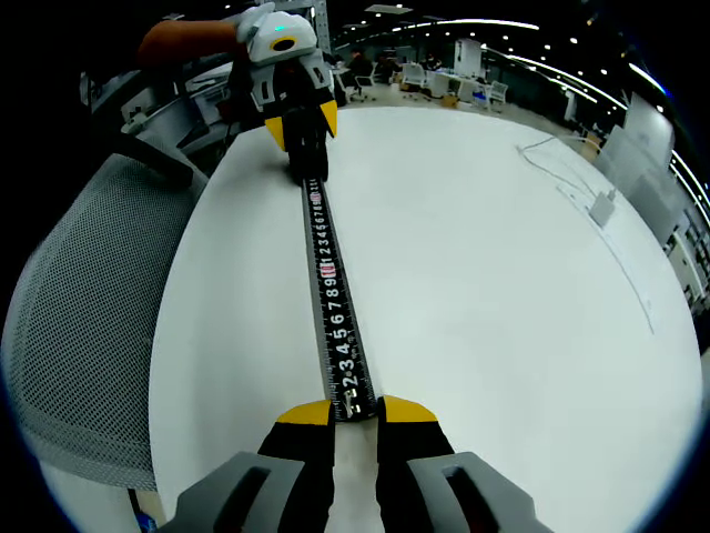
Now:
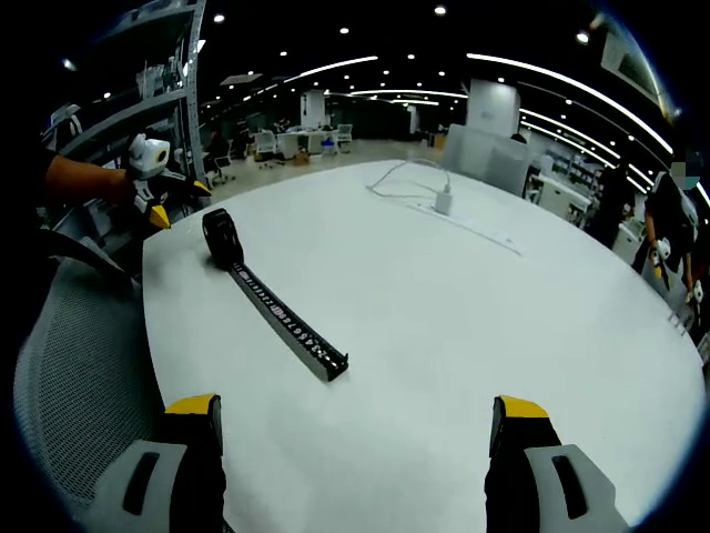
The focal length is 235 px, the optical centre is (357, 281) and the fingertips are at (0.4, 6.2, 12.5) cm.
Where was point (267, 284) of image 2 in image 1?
[339, 222]
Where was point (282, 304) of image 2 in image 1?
[338, 263]
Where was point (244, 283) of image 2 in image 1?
[308, 209]
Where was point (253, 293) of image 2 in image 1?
[311, 228]
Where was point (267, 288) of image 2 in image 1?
[334, 229]
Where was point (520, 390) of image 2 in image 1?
out of view
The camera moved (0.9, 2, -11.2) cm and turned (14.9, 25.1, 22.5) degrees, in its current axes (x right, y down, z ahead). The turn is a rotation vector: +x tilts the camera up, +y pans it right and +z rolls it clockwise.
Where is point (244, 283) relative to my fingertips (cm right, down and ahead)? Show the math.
Match in image 1: (308, 209)
Lens distortion: too large to triangulate
Estimated depth ≈ 28.2 cm
Right of the camera ≈ -14.8 cm
Down from the camera ≈ 0.2 cm
From the fingertips = (right, down, depth) − fingertips = (-14.8, 0.2, 28.2) − (0.4, 6.2, 12.5) = (-15.2, -6.0, 15.7) cm
Would closing now pinch that exact spot? no
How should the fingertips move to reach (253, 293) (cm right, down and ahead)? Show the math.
Match in image 1: (311, 228)
Lens distortion: too large to triangulate
Estimated depth ≈ 26.6 cm
Right of the camera ≈ -12.7 cm
Down from the camera ≈ 1.4 cm
From the fingertips = (right, down, depth) − fingertips = (-12.7, 1.4, 26.6) − (0.4, 6.2, 12.5) = (-13.1, -4.8, 14.1) cm
Would closing now pinch that exact spot? no
